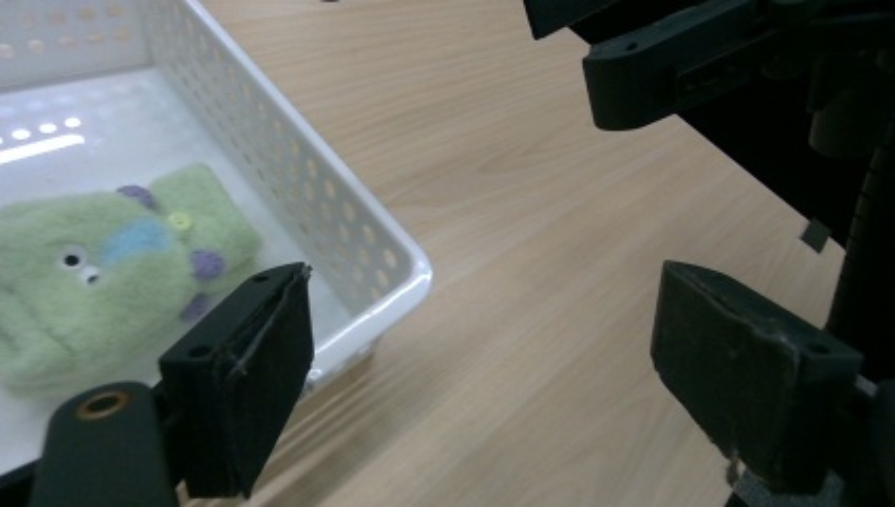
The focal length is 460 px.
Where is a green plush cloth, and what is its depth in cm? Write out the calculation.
Position in the image: (123, 258)
Opposite edges: (105, 193), (139, 352)
Apparent span = sqrt((139 - 105)^2 + (352 - 193)^2) = 163 px
Real span: about 6.9 cm
Depth = focal length * real span / apparent span = 460 * 6.9 / 163 = 19.5 cm
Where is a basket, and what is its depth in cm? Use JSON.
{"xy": [138, 96], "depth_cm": 29.7}
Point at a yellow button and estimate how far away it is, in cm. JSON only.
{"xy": [178, 218], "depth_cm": 21.3}
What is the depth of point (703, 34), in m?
0.11
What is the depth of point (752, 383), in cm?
6.7
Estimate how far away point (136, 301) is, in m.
0.18
